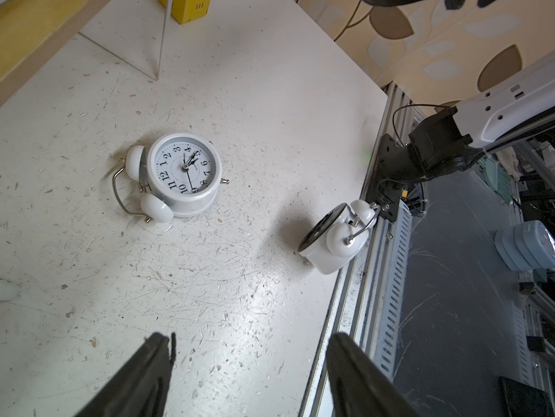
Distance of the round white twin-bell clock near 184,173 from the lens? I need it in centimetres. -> Depth: 26.5 cm.
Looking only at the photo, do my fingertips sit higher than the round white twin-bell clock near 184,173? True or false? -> False.
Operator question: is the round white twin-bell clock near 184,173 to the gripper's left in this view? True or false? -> True.
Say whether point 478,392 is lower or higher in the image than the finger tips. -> Point 478,392 is lower in the image.
